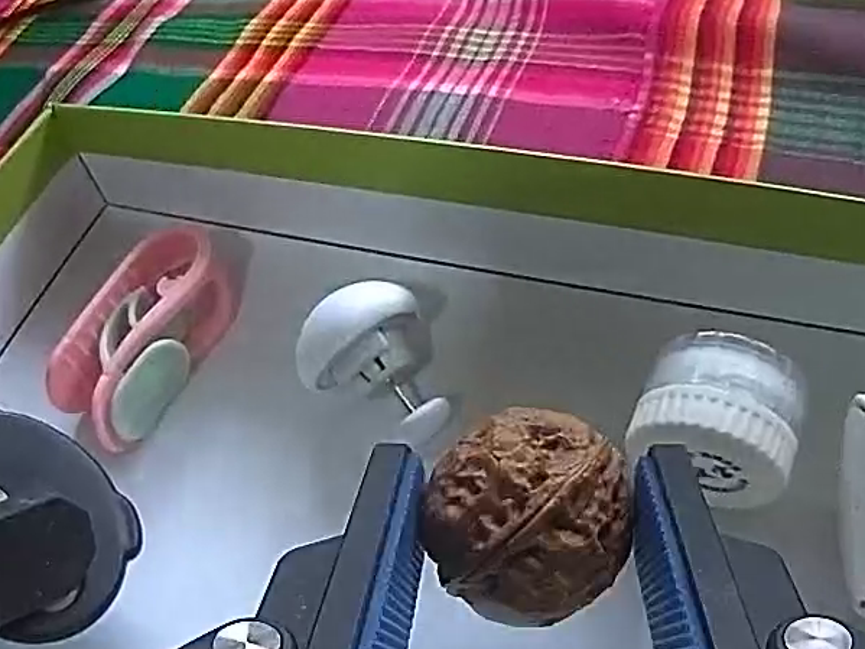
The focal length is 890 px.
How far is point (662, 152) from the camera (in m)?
0.206
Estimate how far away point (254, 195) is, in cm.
19.3
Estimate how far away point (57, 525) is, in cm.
12.4
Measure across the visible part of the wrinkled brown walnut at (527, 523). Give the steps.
Physical size ≈ 3.0 cm
Edges: (527, 406), (527, 626)
Apparent size = 626 - 406 = 220 px
